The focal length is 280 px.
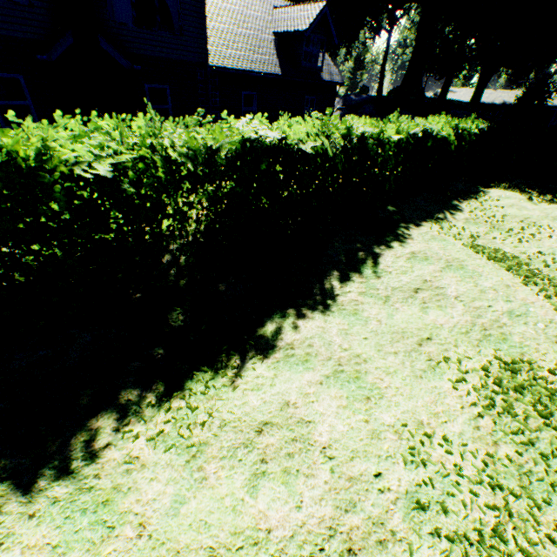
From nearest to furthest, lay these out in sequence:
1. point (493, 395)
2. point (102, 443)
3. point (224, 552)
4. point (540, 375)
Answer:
point (224, 552) → point (102, 443) → point (493, 395) → point (540, 375)

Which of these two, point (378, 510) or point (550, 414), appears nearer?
point (378, 510)

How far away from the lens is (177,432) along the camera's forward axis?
3.05 meters

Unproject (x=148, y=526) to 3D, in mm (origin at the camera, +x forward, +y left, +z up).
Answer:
(2365, 1105, -2110)

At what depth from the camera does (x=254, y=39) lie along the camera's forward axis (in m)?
15.3

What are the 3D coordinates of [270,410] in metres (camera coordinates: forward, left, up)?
(3.25, 0.10, -1.54)

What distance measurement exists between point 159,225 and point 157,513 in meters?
3.67

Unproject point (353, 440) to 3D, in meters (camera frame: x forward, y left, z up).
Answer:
(2.96, -0.80, -1.73)

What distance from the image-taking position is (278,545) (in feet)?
7.57

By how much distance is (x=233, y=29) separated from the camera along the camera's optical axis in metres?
14.6

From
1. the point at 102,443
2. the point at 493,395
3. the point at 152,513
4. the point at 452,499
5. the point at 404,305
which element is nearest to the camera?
the point at 152,513

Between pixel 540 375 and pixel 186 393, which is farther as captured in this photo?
pixel 540 375

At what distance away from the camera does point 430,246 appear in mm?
6754

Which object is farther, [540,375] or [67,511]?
[540,375]

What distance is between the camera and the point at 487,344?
445cm

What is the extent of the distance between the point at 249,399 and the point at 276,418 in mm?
404

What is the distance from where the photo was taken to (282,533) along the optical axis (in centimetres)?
237

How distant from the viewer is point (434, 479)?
2.74 metres

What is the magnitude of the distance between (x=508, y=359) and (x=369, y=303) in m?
2.17

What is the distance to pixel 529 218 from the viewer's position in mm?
9102

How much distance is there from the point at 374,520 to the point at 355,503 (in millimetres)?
184

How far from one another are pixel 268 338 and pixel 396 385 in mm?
1871

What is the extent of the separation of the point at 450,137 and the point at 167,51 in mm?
12087
